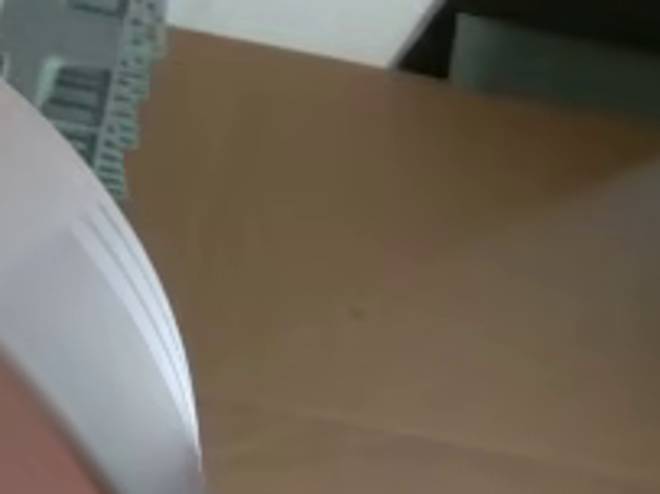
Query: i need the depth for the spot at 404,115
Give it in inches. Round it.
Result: ~48 in.
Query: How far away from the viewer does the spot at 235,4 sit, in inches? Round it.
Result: ~44 in.
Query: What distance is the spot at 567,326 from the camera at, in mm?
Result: ~1222 mm.
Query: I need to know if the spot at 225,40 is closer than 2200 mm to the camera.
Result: Yes.
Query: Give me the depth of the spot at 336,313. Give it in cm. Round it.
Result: ~118 cm.
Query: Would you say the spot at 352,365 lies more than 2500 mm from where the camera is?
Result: No.
